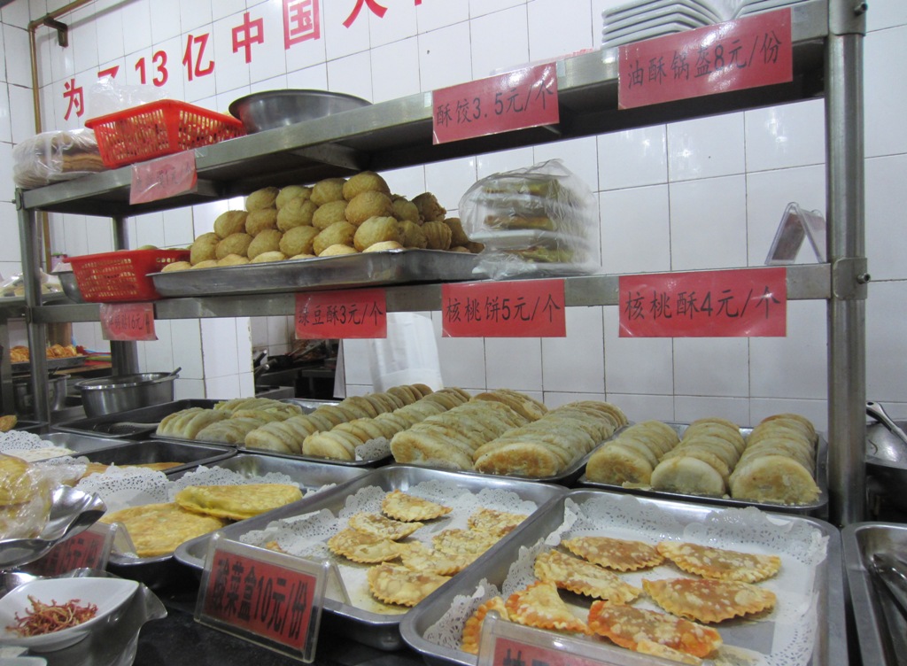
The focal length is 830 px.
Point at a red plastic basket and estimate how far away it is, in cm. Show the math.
Pixel: (159, 131)
Opposite edges: (96, 136), (239, 121)
Size in pixels = sqrt((239 - 96)^2 + (136 - 121)^2) = 144 px
Physical size ≈ 28.8 cm
Distance = focal length * physical size / size in pixels = 830 * 28.8 / 144 = 166.0 cm
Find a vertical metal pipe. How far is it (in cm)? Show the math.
Pixel: (847, 275)
Opposite edges: (843, 3), (847, 522)
Size in pixels = sqrt((847 - 843)^2 + (522 - 3)^2) = 519 px
Physical size ≈ 63.2 cm
Distance = focal length * physical size / size in pixels = 830 * 63.2 / 519 = 101.1 cm
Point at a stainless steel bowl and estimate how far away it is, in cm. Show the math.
Pixel: (290, 108)
Opposite edges: (229, 112), (369, 103)
Size in pixels = sqrt((369 - 229)^2 + (112 - 103)^2) = 140 px
Physical size ≈ 25.0 cm
Distance = focal length * physical size / size in pixels = 830 * 25.0 / 140 = 148.2 cm
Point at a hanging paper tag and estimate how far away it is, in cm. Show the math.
Pixel: (707, 60)
Opposite edges: (619, 80), (792, 40)
Size in pixels = sqrt((792 - 619)^2 + (80 - 40)^2) = 178 px
Physical size ≈ 22.4 cm
Distance = focal length * physical size / size in pixels = 830 * 22.4 / 178 = 104.4 cm
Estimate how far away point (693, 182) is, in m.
2.136
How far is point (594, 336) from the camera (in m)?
2.306
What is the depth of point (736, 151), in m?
2.073
